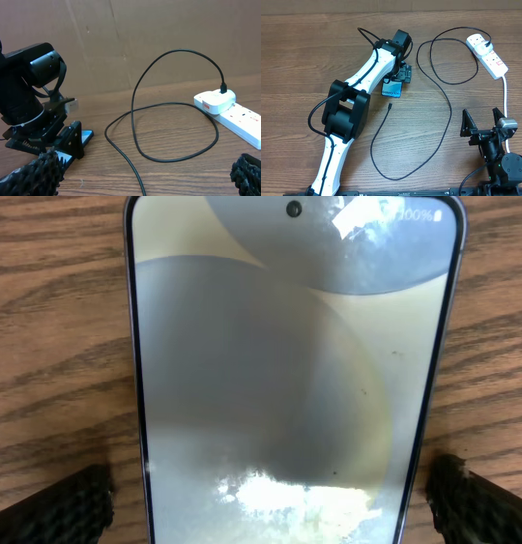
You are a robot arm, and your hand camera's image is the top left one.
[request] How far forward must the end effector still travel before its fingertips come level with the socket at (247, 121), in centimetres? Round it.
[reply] 22
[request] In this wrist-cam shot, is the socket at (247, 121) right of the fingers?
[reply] yes
